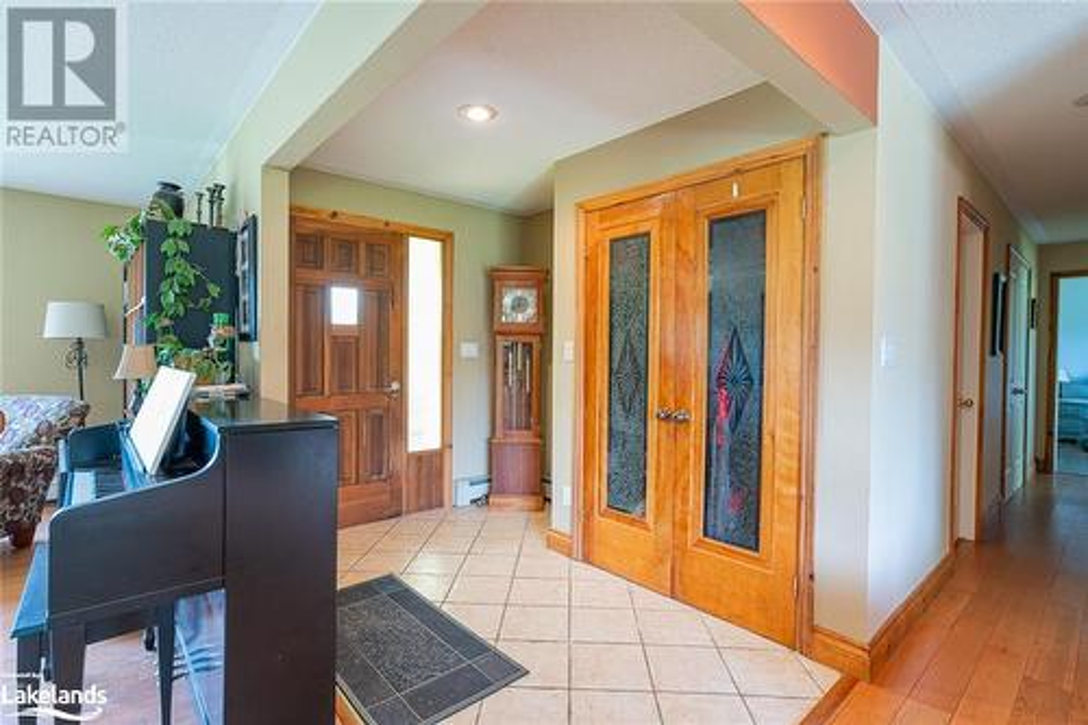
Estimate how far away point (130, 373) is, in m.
2.32
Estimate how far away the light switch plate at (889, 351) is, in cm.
211.1
